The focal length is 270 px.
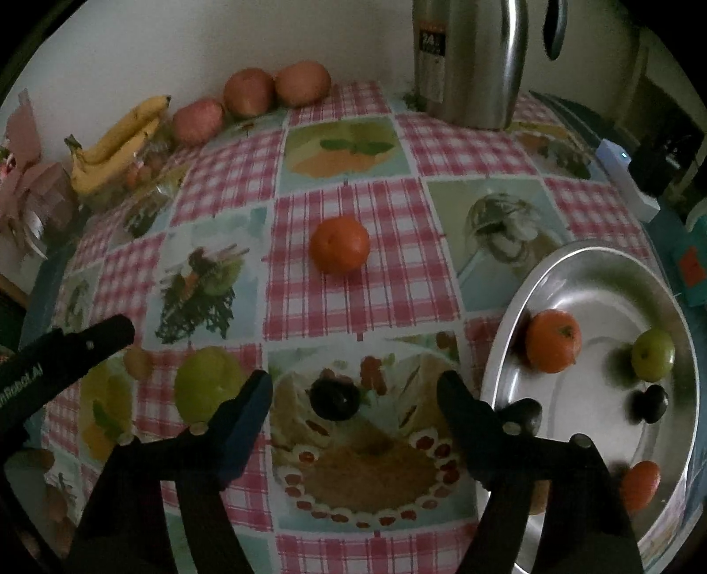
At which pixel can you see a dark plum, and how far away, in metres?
(334, 398), 0.126 metres

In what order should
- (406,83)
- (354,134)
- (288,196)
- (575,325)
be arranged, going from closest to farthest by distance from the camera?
1. (575,325)
2. (288,196)
3. (354,134)
4. (406,83)

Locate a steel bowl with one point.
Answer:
(530, 283)

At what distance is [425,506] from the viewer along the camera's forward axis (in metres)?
0.114

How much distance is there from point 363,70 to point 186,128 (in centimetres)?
26.2

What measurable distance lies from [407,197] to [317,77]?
228 mm

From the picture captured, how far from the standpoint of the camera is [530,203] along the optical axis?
0.588 feet

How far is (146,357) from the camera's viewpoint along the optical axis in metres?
0.160

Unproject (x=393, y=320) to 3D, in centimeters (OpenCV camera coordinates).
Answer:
(2.4, 1.0, 15.8)

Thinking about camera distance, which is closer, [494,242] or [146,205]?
[494,242]

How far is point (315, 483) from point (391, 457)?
0.149ft

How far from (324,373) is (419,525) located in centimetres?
10.7

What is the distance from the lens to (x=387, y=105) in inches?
10.27

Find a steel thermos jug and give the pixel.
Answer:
(471, 62)

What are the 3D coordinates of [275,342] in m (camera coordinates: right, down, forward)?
(-0.048, 0.024, 0.162)

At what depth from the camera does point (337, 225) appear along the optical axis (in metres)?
0.154

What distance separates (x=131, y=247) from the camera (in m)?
0.226

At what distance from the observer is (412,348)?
0.493 ft

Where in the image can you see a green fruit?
[653,354]

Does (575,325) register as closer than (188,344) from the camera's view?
Yes

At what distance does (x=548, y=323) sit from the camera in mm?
116

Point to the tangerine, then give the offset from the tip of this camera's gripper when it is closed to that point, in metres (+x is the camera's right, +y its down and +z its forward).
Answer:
(339,244), offset (-0.008, -0.070, 0.022)
